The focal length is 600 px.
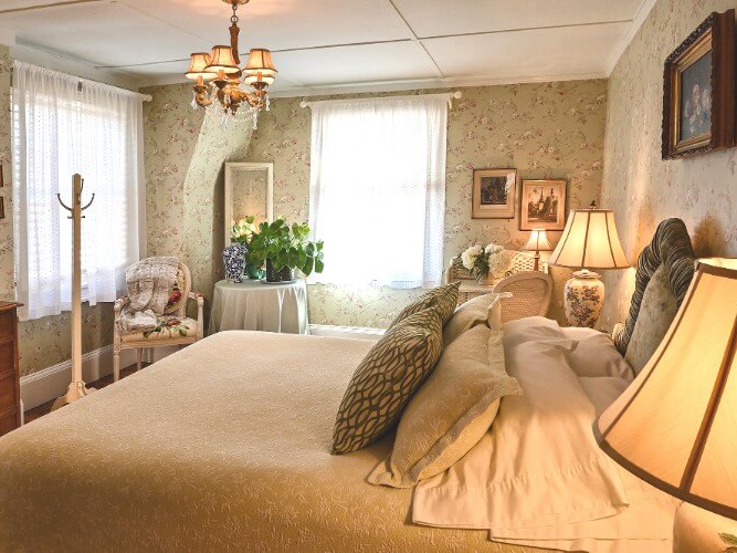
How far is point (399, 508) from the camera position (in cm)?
146

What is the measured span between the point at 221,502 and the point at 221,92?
185 cm

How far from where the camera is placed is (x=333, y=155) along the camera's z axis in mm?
5257

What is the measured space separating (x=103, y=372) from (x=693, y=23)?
4.49 m

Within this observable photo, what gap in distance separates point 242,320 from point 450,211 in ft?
6.39

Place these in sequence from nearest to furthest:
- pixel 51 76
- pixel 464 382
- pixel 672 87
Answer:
pixel 464 382 → pixel 672 87 → pixel 51 76

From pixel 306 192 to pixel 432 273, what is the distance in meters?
1.37

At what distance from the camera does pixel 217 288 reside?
4871 mm

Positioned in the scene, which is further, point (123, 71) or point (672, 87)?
point (123, 71)

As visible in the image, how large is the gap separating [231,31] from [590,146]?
3.09m

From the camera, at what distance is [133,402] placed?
2.14 m

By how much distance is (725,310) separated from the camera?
2.36 ft

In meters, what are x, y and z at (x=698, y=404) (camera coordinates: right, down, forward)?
(0.40, 0.15, 0.73)

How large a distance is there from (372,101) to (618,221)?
7.65 feet

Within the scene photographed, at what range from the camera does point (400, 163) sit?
5102mm

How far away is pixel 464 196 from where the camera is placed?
5.05 metres

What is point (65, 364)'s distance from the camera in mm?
4349

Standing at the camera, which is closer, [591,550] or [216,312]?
[591,550]

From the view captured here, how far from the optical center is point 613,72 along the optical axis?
4.22 metres

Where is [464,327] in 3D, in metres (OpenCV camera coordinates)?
(0.35, 0.19, 2.20)

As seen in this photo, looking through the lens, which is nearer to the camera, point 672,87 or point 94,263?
point 672,87

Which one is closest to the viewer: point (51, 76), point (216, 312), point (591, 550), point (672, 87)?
point (591, 550)

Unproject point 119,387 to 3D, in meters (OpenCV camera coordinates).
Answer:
(-0.96, 0.43, 2.30)
